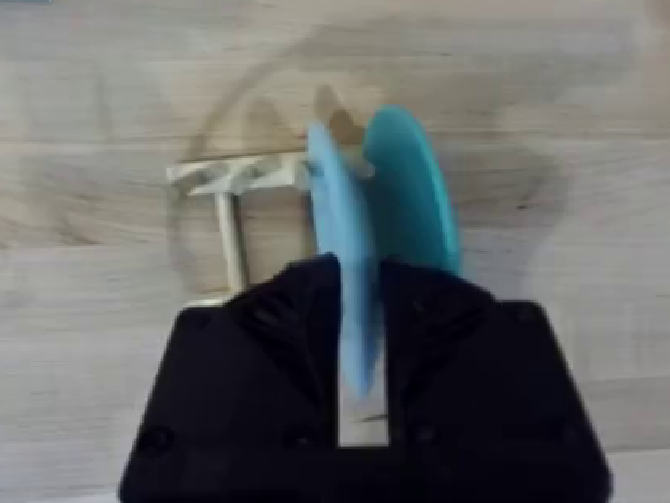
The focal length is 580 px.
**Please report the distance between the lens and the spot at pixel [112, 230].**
About 298 mm.

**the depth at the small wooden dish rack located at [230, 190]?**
About 278 mm.

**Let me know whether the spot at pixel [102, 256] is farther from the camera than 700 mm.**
No.

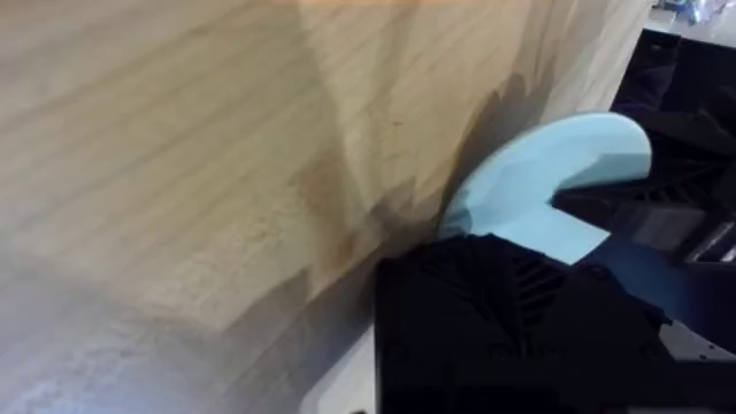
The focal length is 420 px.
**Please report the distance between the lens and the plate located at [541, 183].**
About 193 mm.

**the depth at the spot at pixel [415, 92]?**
About 124 mm.

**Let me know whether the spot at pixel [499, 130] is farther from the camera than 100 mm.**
Yes.

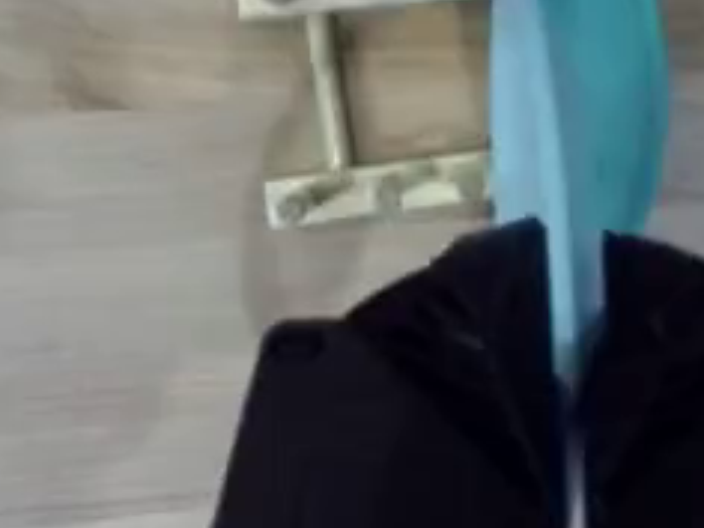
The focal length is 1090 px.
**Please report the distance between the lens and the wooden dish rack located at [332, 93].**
About 365 mm.

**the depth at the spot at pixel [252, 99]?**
About 375 mm.

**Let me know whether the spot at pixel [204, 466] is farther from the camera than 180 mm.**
Yes.

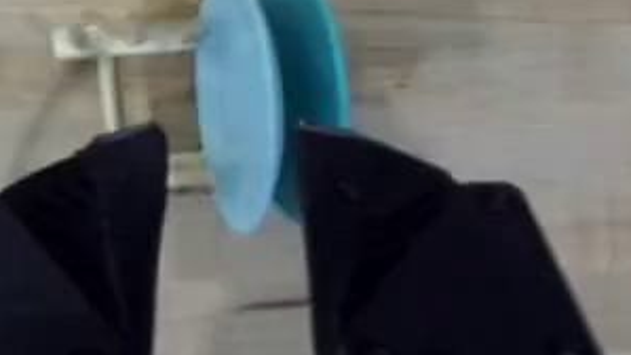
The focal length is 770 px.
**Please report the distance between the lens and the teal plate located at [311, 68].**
About 302 mm.

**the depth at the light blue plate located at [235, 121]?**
About 326 mm.

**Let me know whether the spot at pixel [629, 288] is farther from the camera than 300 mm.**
Yes.

